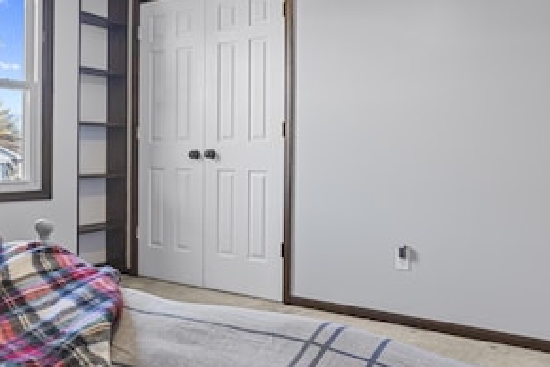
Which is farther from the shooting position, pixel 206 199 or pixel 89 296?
pixel 206 199

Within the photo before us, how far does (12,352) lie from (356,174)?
245 cm

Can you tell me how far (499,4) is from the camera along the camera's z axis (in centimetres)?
284

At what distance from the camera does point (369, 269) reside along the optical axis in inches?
128

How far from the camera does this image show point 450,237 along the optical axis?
9.90 ft

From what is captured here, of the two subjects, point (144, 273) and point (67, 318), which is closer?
point (67, 318)

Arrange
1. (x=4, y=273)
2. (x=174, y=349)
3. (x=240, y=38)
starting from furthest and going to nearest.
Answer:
(x=240, y=38)
(x=4, y=273)
(x=174, y=349)

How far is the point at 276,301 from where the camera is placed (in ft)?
11.7

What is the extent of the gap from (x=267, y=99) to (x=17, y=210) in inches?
70.3

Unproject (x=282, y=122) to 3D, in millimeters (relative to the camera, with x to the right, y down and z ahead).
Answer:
(33, -414, 3496)

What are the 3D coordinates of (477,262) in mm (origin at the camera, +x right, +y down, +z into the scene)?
(1060, 411, 2962)

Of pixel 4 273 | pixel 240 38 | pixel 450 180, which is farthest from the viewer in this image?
pixel 240 38

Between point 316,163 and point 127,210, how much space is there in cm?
167

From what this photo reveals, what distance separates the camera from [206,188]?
383 centimetres

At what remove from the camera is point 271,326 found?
43.3 inches

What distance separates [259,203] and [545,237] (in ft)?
5.50

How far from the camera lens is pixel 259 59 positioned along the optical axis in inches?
140

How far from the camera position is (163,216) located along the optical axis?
4034mm

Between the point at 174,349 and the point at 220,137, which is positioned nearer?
the point at 174,349

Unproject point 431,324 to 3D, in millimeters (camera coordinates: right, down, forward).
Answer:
(852, 776, 3077)

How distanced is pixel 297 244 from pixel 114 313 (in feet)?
7.63

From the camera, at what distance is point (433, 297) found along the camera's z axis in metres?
3.08

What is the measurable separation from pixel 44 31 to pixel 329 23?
1.88 metres
